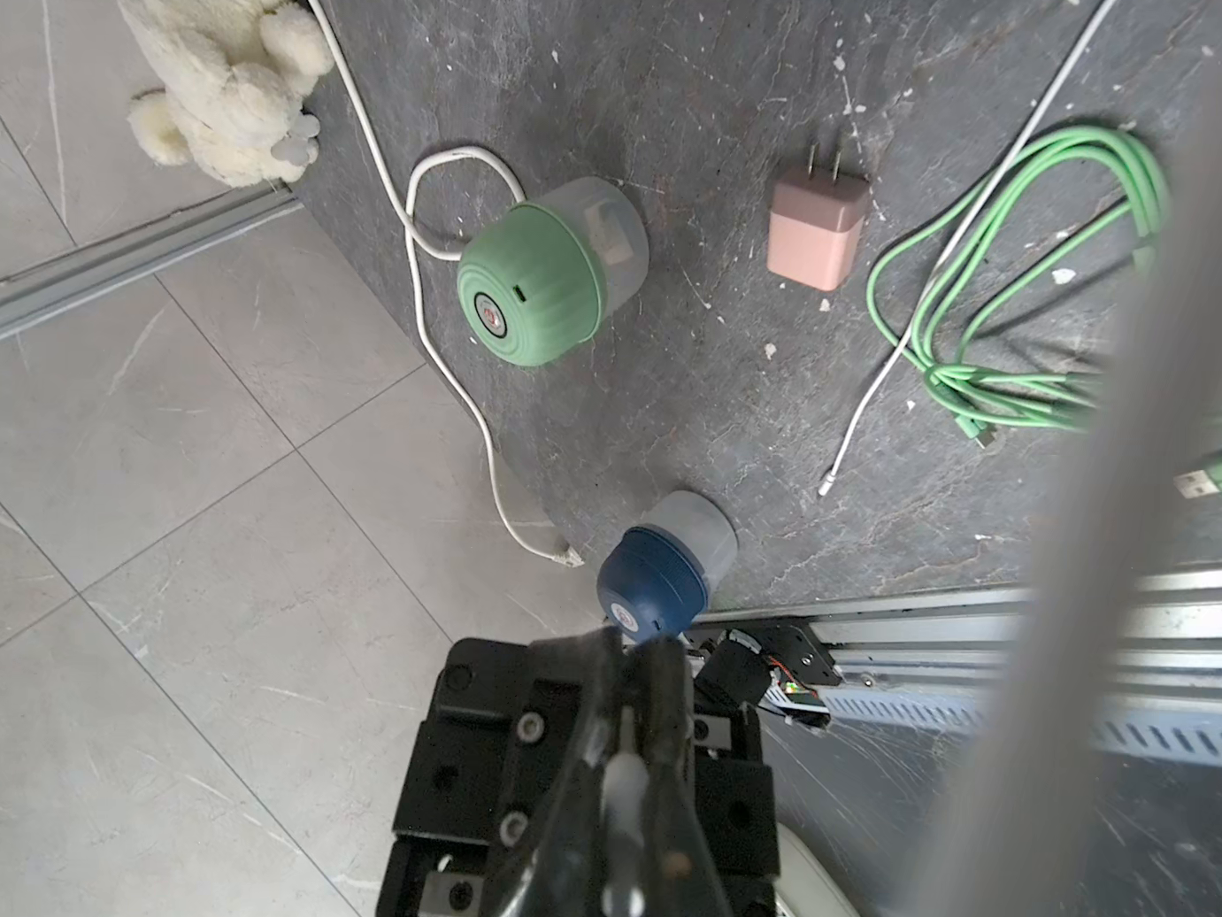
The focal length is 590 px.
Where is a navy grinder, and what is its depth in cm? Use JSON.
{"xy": [656, 579], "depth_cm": 48.2}
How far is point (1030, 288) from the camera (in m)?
0.27
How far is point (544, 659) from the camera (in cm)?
17.0
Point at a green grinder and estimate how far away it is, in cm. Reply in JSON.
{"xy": [536, 286], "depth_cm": 33.9}
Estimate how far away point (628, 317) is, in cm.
46.1
